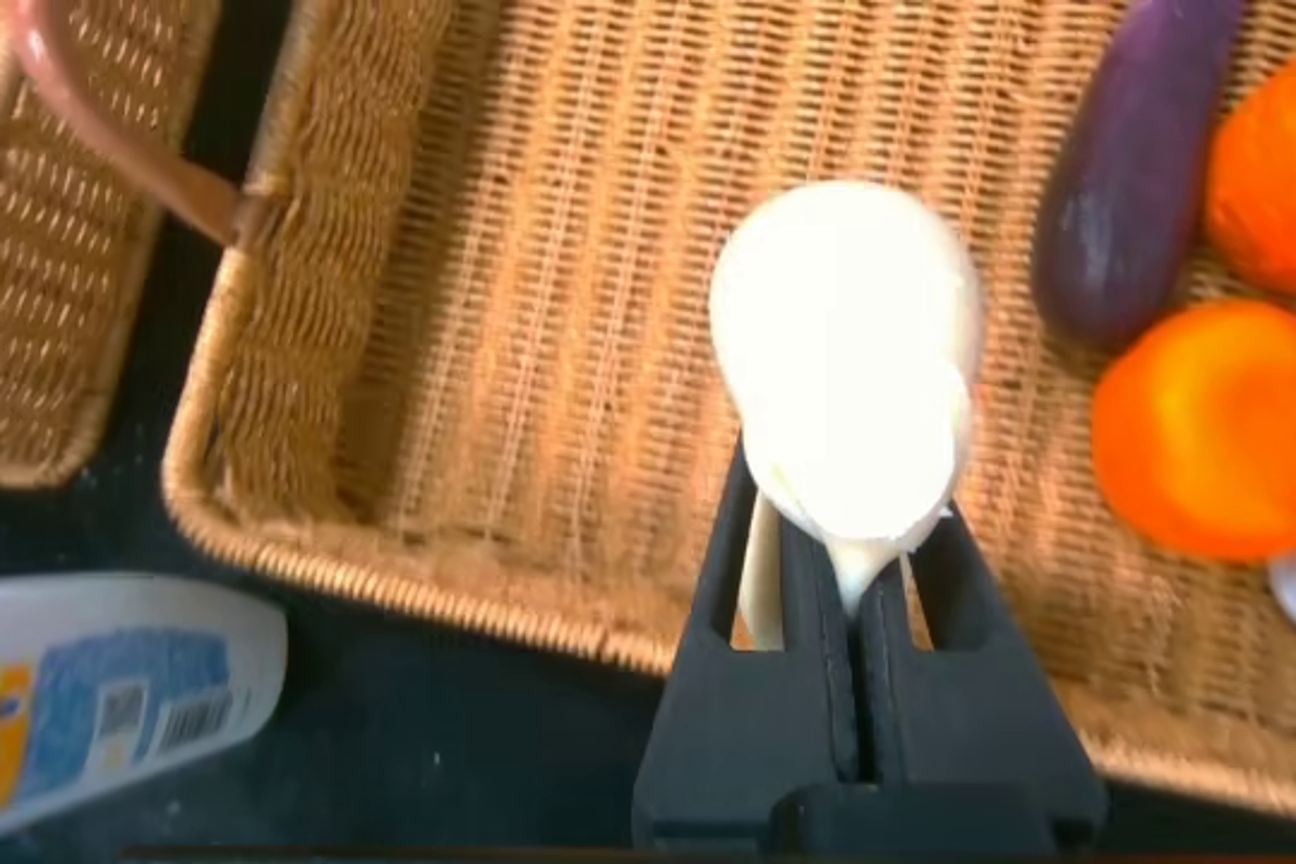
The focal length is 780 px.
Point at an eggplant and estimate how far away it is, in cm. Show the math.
Pixel: (1129, 166)
Endpoints: (1065, 151), (1200, 181)
Size in pixels = sqrt((1200 - 1065)^2 + (181 - 151)^2) = 138 px
Real size ≈ 4.0 cm
Distance = focal length * real size / size in pixels = 780 * 4.0 / 138 = 22.6 cm
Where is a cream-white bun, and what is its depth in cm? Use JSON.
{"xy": [846, 361], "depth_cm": 7.8}
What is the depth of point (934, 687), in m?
0.08
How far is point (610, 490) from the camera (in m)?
0.27
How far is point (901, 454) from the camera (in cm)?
7.8
